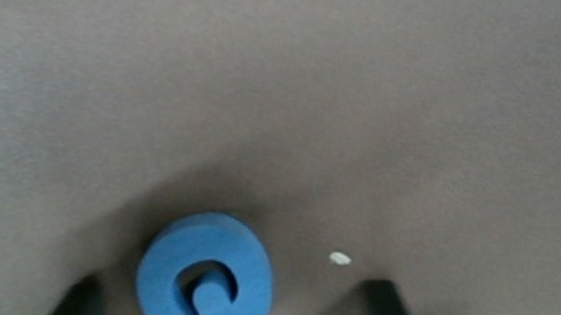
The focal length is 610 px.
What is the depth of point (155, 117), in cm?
14.2
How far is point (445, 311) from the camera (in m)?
0.149
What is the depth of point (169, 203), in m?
0.146
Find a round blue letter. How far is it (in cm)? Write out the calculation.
Location: (205, 281)
Edges: (138, 297), (270, 265)
Size in pixels = sqrt((270 - 138)**2 + (297 - 265)**2) = 136 px
Actual size ~ 3.1 cm
Distance = focal length * actual size / size in pixels = 610 * 3.1 / 136 = 13.9 cm
